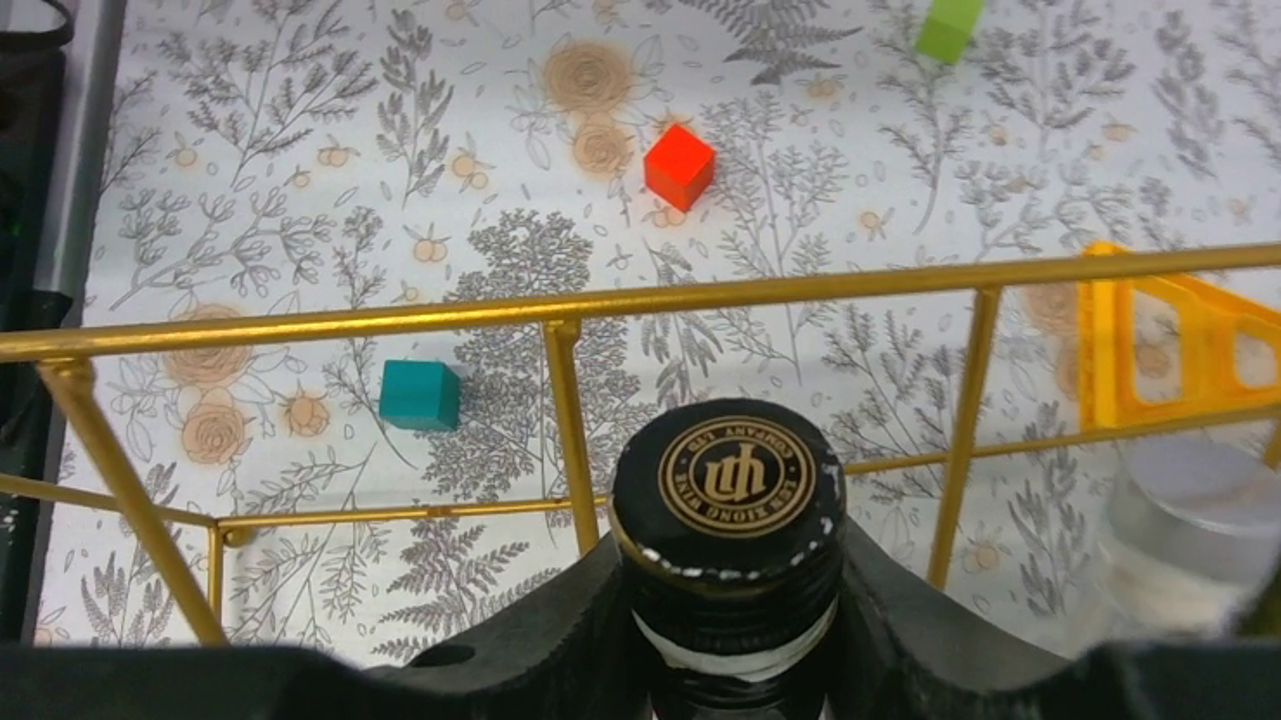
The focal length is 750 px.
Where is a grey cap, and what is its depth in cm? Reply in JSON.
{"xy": [1200, 509], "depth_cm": 14.3}
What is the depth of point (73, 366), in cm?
12.8
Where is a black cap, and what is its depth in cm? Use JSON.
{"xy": [731, 480], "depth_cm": 9.8}
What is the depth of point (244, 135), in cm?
36.0
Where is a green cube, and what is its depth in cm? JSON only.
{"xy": [414, 405], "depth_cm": 31.3}
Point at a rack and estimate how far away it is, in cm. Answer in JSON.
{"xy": [63, 350], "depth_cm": 12.6}
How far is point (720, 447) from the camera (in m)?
0.102
